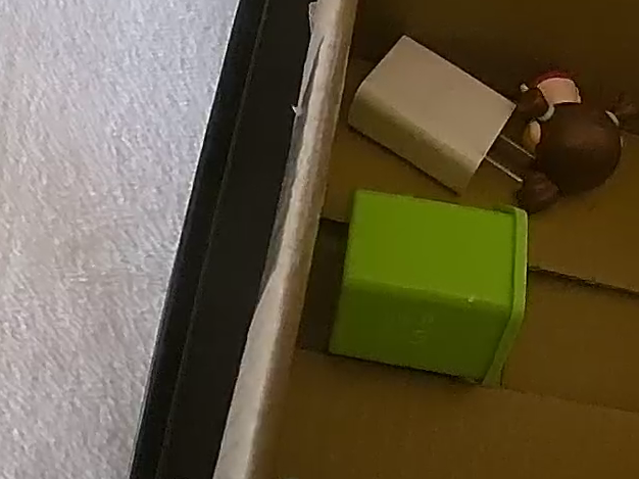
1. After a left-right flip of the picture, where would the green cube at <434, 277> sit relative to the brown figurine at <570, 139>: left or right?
right
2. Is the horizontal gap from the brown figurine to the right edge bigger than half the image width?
no
